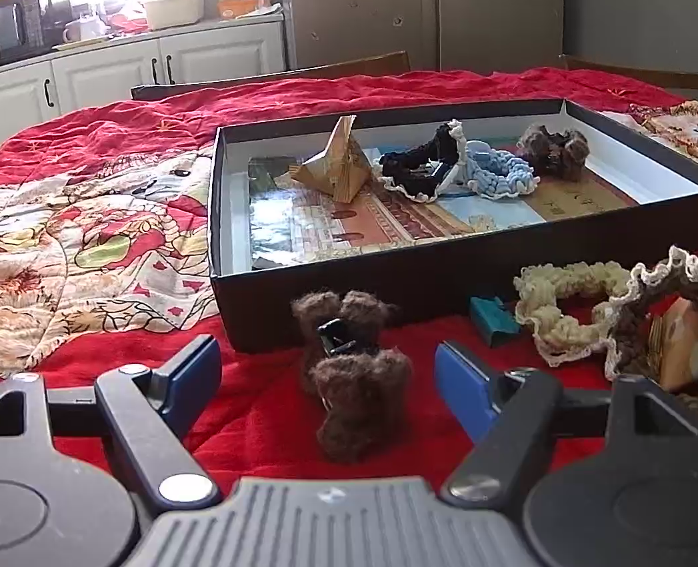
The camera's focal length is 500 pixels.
**Would you say the surface at x=595, y=414 sits under 6.9 centimeters away from the camera?**
No

**Depth of the surface at x=529, y=191 from the viewer?**
Roughly 31.8 centimeters

**How far does the surface at x=197, y=316 lie from the point of view of this shot?**
Roughly 24.0 centimeters

**the depth at the surface at x=86, y=42?**
Roughly 149.6 centimeters

